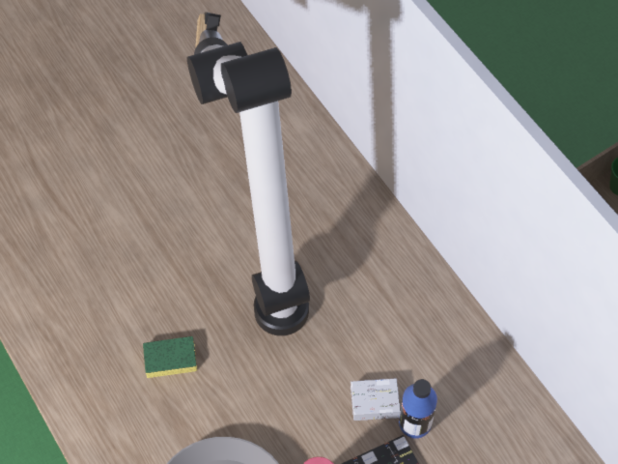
The camera is separated from the box located at <375, 399> by 2.17 meters.
The distance from the camera to the sponge located at <169, 357> is 2.21 meters.
From the viewpoint, the point at <446, 20> is farther than the bottle located at <417, 409> by approximately 1.78 meters.
The point at <283, 174> has a depth from the camera of 1.96 meters.
In camera coordinates, the point at <274, 279> has a depth of 2.14 meters.
From the look of it, the point at <133, 243> is 2.37 meters from the camera.
Looking at the point at <341, 95> and the point at <424, 405>, the one further back is the point at <341, 95>.
Taking depth into account, the box located at <375, 399> and the sponge located at <169, 357> are 0.38 meters apart.
